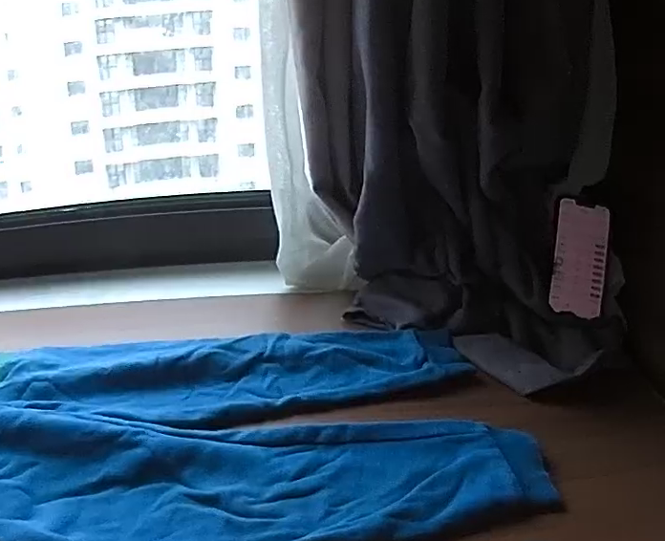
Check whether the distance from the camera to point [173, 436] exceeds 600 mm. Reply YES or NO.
NO.
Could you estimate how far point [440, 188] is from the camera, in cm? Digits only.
56.0
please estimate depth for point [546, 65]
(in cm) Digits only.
50.3
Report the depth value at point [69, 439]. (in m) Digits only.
0.388
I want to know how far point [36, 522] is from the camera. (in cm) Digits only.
32.4
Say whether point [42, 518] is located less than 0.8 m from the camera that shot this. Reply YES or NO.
YES.
